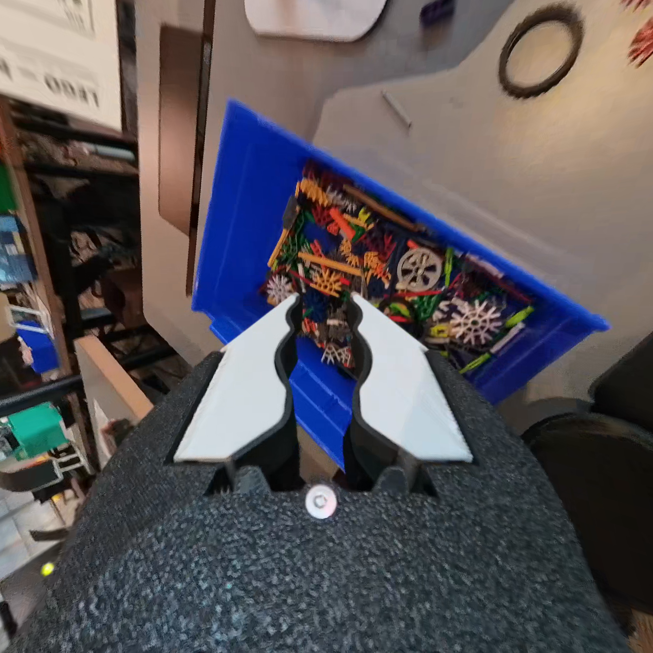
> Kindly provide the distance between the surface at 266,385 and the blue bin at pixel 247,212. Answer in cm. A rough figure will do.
approx. 25 centimetres
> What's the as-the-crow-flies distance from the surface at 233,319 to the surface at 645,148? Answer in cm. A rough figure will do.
approx. 36 centimetres
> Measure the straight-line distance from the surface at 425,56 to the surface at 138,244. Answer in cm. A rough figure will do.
approx. 236 centimetres
